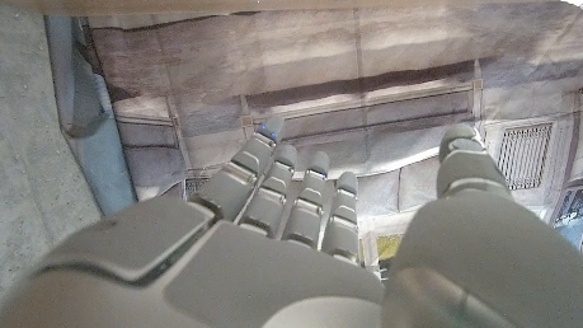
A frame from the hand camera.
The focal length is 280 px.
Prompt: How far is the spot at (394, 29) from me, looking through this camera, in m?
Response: Around 0.690 metres

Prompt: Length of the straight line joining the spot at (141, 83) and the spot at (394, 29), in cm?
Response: Around 62.6 centimetres

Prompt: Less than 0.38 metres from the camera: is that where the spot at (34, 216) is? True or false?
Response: False

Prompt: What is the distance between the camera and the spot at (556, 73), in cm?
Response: Around 71.2 centimetres

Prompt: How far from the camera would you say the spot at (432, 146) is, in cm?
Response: Around 73.9 centimetres

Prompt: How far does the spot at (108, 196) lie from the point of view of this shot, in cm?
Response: Around 72.5 centimetres

